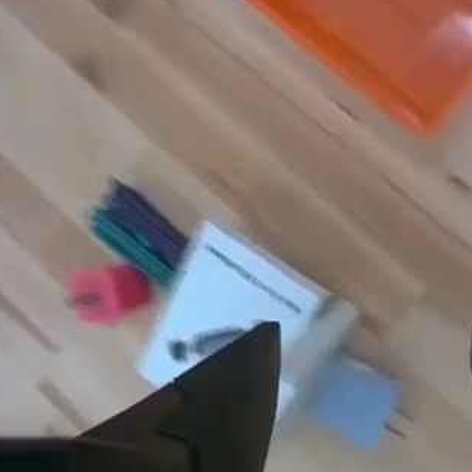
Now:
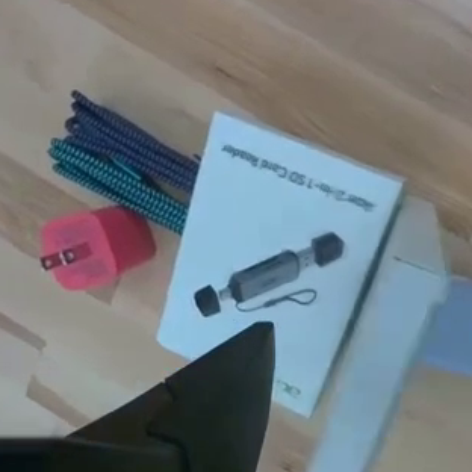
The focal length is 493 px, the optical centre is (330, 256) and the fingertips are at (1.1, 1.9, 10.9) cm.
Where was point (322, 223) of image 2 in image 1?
[265, 315]
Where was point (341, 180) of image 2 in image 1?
[282, 289]
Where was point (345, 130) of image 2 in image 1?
[304, 245]
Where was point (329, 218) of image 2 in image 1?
[270, 313]
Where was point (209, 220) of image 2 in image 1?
[188, 293]
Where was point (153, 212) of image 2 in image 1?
[152, 273]
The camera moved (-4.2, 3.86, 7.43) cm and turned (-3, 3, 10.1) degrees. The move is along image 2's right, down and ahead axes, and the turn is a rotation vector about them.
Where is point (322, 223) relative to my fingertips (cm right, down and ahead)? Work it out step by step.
Match in image 1: (265, 315)
Lens distortion: small
With the camera's turn undone = (265, 315) rotated by (3, -3, -10.1) degrees = (248, 302)
Disparity in y = 302 - 223 = 79 px
Pixels from centre = 302 - 256 = 46 px
Depth = (focal length * move down - pixels from centre * move ahead) / disparity = (493 * 3.86 - 46 * 7.43) / 79 = (1902.98 - 341.78) / 79 = 1561.2 / 79 = 19.8 cm
Right of the camera = (x - centre x) * depth / focal length = (322 - 330) * 19.8 / 493 = -0.3 cm
Down from the camera = (y - centre y) * depth / focal length = (223 - 256) * 19.8 / 493 = -1.3 cm
From the fingertips = (right, down, depth) - fingertips = (-0.3, -1.3, 19.8) - (1.1, 1.9, 10.9) = (-1.4, -3.2, 8.9) cm
Between the fingers? no
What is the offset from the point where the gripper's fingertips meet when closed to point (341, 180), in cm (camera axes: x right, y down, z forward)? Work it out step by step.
Match in image 1: (282, 289)
Lens distortion: small
With the camera's turn undone = (282, 289) rotated by (3, -3, -10.1) degrees = (260, 274)
Disparity in y = 274 - 180 = 94 px
Pixels from centre = 274 - 256 = 18 px
Depth = (focal length * move down - pixels from centre * move ahead) / disparity = (493 * 3.86 - 18 * 7.43) / 94 = (1902.98 - 133.74) / 94 = 1769.24 / 94 = 18.8 cm
Right of the camera = (x - centre x) * depth / focal length = (341 - 330) * 18.8 / 493 = 0.4 cm
Down from the camera = (y - centre y) * depth / focal length = (180 - 256) * 18.8 / 493 = -2.9 cm
From the fingertips = (right, down, depth) - fingertips = (0.4, -2.9, 18.8) - (1.1, 1.9, 10.9) = (-0.7, -4.8, 7.9) cm
Between the fingers? no
